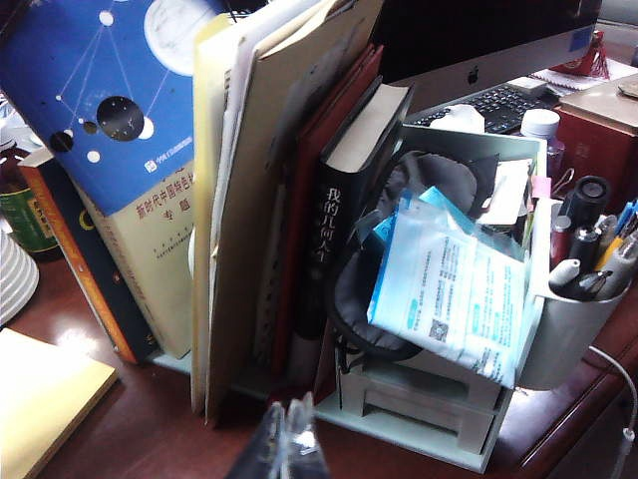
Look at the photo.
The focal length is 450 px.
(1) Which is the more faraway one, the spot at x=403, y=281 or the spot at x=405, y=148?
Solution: The spot at x=405, y=148.
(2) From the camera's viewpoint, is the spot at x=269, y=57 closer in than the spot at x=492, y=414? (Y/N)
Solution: Y.
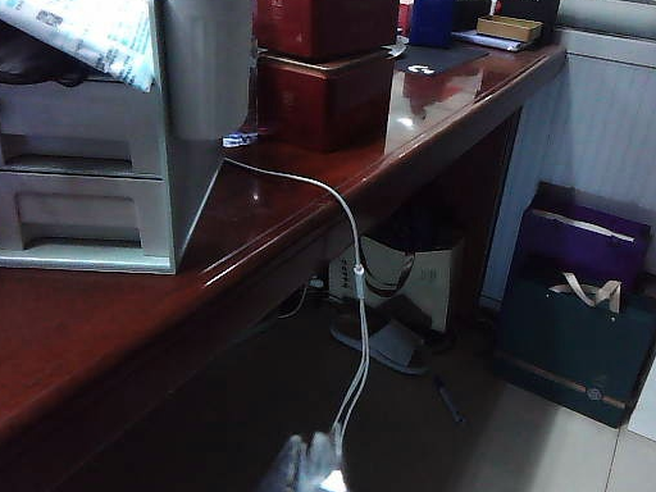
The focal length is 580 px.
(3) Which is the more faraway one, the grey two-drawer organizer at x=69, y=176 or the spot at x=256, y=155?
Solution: The spot at x=256, y=155.
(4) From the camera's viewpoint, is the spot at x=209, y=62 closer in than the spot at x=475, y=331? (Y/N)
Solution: Y.
